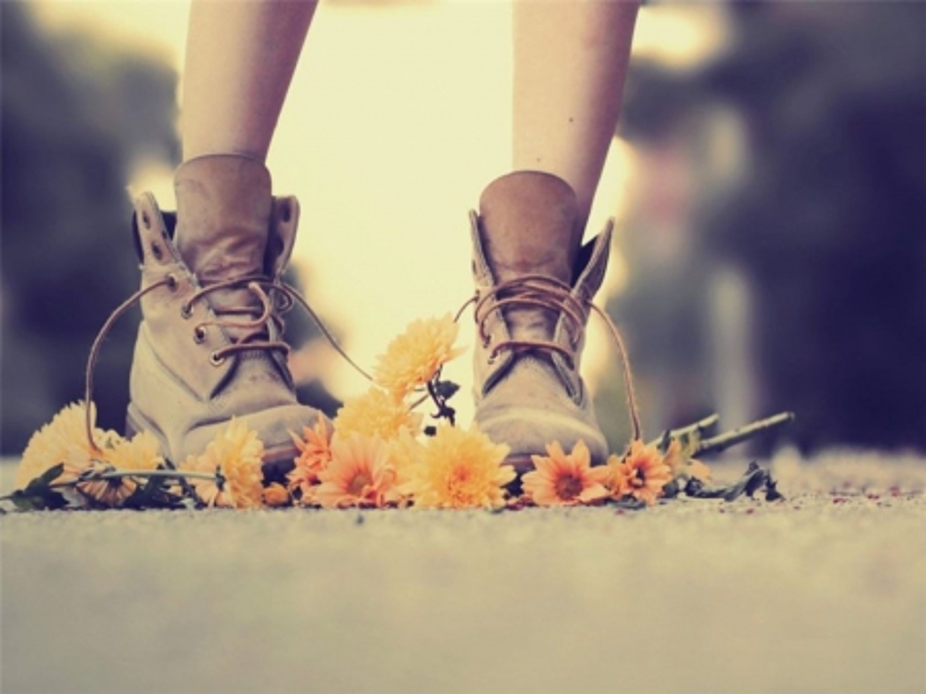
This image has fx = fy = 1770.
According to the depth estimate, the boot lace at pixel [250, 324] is 100.7 centimetres from the camera.
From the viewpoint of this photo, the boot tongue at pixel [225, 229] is 101.7 centimetres away.
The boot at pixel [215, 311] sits 102.2 centimetres from the camera.
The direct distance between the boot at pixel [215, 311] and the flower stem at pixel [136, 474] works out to 15.1 centimetres.
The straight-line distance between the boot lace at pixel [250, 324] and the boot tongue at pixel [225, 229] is 5.7 centimetres.
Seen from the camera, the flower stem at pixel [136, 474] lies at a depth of 89.9 centimetres.
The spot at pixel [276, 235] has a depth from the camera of 105.7 centimetres.
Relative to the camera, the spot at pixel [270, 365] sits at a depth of 101.8 centimetres.
